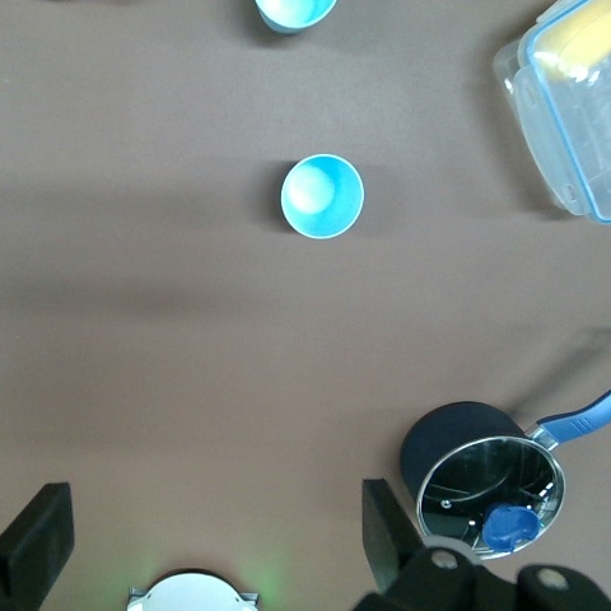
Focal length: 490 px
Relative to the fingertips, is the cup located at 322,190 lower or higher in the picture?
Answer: Higher.
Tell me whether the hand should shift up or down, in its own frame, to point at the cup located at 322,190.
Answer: Up.
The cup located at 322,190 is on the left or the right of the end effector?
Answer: Right.
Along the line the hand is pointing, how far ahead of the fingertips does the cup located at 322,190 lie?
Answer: 37.1 centimetres.
